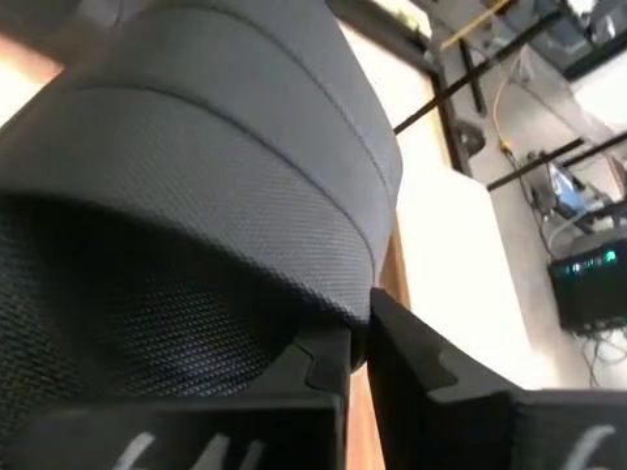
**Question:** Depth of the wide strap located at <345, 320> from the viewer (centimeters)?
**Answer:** 8

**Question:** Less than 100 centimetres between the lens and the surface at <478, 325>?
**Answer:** yes

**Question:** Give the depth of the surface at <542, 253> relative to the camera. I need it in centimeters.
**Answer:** 285

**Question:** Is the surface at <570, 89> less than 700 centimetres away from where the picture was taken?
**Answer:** yes

